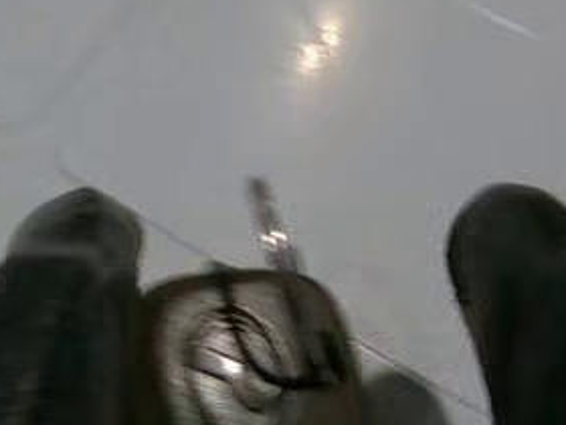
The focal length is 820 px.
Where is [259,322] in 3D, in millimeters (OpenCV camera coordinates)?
(-3, 15, 113)

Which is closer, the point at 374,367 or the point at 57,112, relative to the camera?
the point at 374,367

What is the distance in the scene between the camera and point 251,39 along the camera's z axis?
0.604ft

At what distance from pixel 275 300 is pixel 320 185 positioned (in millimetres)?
43

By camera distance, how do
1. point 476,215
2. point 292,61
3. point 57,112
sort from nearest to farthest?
1. point 476,215
2. point 57,112
3. point 292,61

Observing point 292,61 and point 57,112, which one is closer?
point 57,112

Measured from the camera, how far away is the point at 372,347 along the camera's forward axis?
0.131 meters

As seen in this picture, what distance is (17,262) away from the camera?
0.271ft

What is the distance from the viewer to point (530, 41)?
21.4 centimetres

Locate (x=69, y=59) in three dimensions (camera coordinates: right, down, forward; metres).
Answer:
(-0.044, -0.031, 0.164)

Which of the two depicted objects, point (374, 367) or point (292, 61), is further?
point (292, 61)

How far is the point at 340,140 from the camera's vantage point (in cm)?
16.6

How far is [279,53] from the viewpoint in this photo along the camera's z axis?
0.183 metres

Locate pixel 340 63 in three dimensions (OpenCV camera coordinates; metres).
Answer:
(0.013, -0.034, 0.186)

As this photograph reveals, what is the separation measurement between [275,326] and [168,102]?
2.55 inches

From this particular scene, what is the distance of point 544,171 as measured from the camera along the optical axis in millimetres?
177

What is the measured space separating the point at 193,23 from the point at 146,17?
0.011 metres

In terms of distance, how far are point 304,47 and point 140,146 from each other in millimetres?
55

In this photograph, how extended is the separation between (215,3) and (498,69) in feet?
0.231

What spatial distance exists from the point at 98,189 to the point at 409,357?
0.195 feet

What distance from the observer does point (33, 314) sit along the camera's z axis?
71mm

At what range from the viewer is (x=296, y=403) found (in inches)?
4.21

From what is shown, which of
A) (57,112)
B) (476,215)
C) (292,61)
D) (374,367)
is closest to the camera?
(476,215)
